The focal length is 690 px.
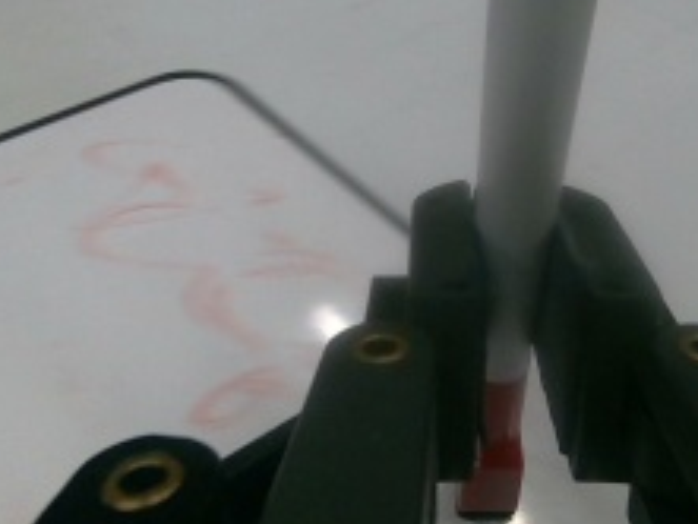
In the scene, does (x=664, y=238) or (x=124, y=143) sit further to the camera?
(x=124, y=143)

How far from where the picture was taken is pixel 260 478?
71mm

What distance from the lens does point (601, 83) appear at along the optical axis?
239mm

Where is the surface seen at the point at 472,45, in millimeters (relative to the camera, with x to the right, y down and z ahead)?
(47, -82, 253)

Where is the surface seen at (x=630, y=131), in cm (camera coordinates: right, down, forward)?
(9.6, -4.5, 22.1)

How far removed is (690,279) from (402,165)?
0.090m

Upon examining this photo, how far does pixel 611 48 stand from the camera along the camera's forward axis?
0.834 feet

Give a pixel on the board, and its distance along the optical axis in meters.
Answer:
(17, 320), 0.169 meters

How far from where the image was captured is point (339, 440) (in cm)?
6.1

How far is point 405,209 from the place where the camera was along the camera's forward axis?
0.196 m

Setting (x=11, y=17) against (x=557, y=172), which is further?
(x=11, y=17)

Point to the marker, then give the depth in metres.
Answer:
[538,48], 0.069 metres

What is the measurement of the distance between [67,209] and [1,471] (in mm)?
71

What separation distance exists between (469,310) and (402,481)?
0.027 m

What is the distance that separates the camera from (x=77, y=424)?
0.151m

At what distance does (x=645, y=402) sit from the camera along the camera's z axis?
0.071 metres

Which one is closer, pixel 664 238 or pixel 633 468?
pixel 633 468

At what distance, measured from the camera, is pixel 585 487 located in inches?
5.46

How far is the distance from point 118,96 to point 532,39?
184 millimetres
